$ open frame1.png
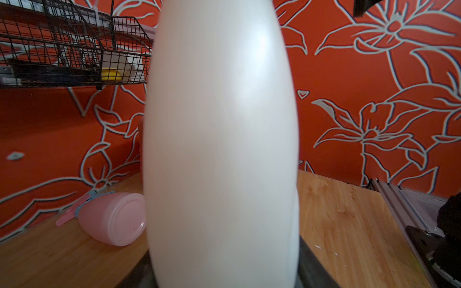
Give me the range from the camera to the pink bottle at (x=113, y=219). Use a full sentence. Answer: The distance from the camera to the pink bottle at (x=113, y=219) is 26.9 centimeters.
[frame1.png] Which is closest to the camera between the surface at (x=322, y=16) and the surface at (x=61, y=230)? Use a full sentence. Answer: The surface at (x=322, y=16) and the surface at (x=61, y=230) differ in depth, and the closer of them is the surface at (x=61, y=230).
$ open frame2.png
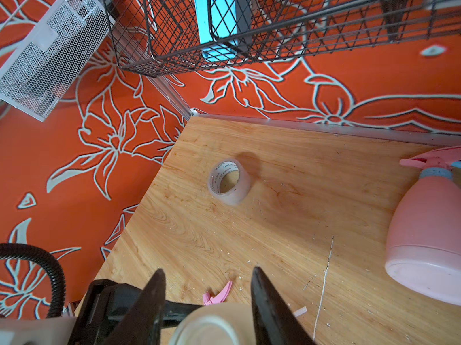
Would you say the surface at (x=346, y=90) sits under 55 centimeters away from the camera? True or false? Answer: True.
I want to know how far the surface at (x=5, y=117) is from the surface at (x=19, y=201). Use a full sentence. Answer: The surface at (x=5, y=117) and the surface at (x=19, y=201) are 19.4 centimeters apart.
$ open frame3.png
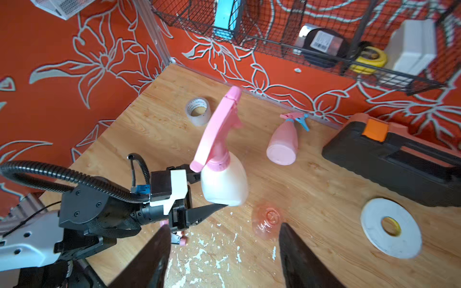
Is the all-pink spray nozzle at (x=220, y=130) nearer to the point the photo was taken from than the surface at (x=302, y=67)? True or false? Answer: True.
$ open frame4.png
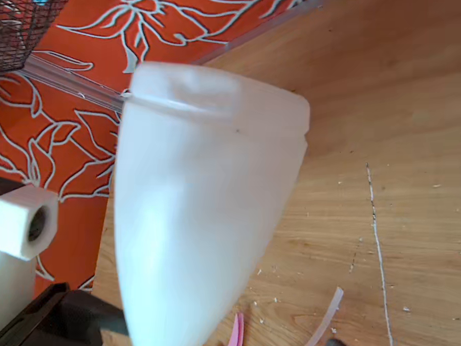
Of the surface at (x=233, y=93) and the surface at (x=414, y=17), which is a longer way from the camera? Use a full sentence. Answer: Seen from the camera, of the surface at (x=233, y=93) and the surface at (x=414, y=17) the further one is the surface at (x=414, y=17).
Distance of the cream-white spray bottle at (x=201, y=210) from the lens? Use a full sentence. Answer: The cream-white spray bottle at (x=201, y=210) is at a depth of 13.3 centimeters.
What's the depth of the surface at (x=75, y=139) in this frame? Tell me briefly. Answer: The surface at (x=75, y=139) is at a depth of 72.0 centimeters.
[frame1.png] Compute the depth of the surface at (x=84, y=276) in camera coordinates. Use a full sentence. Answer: By my estimate, the surface at (x=84, y=276) is 25.4 centimeters from the camera.
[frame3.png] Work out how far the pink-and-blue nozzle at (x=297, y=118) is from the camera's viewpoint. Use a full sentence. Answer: The pink-and-blue nozzle at (x=297, y=118) lies at roughly 55.9 centimeters from the camera.
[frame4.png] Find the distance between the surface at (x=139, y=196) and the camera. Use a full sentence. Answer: From the lens, the surface at (x=139, y=196) is about 13.3 centimeters away.
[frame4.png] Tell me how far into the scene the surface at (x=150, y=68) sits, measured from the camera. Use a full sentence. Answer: The range from the camera to the surface at (x=150, y=68) is 13.2 centimeters.
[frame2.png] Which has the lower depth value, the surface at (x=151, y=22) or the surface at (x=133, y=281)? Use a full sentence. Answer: In the comparison between the surface at (x=151, y=22) and the surface at (x=133, y=281), the closer to the camera is the surface at (x=151, y=22).
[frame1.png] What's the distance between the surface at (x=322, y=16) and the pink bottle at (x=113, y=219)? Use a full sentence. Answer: Measured in 3D, the distance from the surface at (x=322, y=16) to the pink bottle at (x=113, y=219) is 72.9 centimeters.
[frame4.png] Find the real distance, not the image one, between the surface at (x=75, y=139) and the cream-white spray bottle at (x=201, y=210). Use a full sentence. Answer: The 3D distance between the surface at (x=75, y=139) and the cream-white spray bottle at (x=201, y=210) comes to 68.3 centimeters.
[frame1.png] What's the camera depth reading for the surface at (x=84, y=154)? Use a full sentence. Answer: From where the picture was taken, the surface at (x=84, y=154) is about 40.6 centimeters away.
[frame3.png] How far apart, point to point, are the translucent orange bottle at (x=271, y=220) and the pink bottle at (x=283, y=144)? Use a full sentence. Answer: The translucent orange bottle at (x=271, y=220) and the pink bottle at (x=283, y=144) sit about 20.0 centimeters from each other.
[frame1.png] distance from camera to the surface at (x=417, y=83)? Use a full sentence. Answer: The surface at (x=417, y=83) lies at roughly 45.8 centimeters from the camera.
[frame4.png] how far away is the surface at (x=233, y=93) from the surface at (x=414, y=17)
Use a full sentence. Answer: Going straight from the surface at (x=414, y=17) to the surface at (x=233, y=93) covers 29.2 centimeters.
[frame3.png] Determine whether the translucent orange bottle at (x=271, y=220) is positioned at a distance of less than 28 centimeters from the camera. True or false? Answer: False.
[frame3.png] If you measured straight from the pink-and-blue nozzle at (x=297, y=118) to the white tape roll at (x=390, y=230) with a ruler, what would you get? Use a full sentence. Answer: The estimated distance from the white tape roll at (x=390, y=230) to the pink-and-blue nozzle at (x=297, y=118) is 36.0 centimeters.
